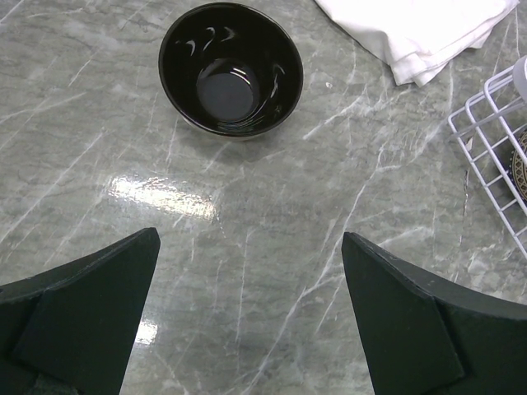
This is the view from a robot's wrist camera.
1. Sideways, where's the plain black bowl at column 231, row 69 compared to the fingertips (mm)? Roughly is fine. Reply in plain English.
25 mm left to line up with the plain black bowl at column 231, row 69.
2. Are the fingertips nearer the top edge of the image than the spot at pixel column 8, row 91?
No.
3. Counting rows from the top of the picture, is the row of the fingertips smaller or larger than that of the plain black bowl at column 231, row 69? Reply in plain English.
The row number is larger for the fingertips.
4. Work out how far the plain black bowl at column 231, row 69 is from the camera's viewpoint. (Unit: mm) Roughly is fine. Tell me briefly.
299 mm.
